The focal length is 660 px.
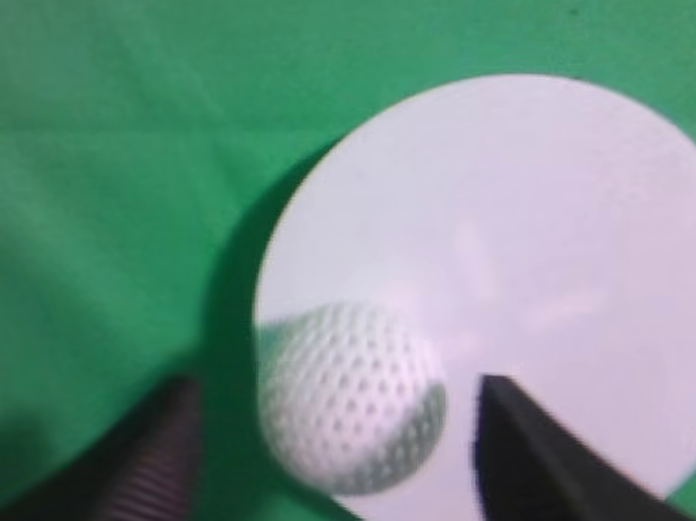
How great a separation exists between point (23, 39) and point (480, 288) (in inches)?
5.66

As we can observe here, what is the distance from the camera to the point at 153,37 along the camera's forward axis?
180 mm

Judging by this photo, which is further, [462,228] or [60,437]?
[60,437]

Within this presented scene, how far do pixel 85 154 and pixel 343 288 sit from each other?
8.5 cm

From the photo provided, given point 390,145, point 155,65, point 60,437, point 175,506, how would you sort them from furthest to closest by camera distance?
point 60,437 > point 155,65 > point 390,145 > point 175,506

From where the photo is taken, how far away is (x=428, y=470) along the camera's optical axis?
176 millimetres

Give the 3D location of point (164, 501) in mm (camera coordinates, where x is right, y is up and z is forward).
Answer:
(-27, -35, 97)

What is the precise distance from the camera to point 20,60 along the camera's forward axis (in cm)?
18.8

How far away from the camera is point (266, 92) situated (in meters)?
0.18

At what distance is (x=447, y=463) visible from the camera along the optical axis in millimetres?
175

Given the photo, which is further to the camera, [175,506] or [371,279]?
[371,279]

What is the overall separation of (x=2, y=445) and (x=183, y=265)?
0.275 feet

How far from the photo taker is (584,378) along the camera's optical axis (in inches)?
6.60

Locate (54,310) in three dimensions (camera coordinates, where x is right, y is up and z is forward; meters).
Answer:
(-0.087, -0.015, 0.196)

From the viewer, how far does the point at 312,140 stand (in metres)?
0.17

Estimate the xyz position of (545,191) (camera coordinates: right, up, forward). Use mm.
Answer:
(47, 16, 160)

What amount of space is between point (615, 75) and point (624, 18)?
0.043ft

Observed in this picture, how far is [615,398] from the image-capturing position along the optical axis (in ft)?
0.55

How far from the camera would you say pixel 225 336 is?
0.19 metres

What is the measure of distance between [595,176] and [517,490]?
0.286 ft

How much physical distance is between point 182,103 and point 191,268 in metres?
0.05

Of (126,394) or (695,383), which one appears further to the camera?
(126,394)

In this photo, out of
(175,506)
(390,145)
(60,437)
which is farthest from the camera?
(60,437)
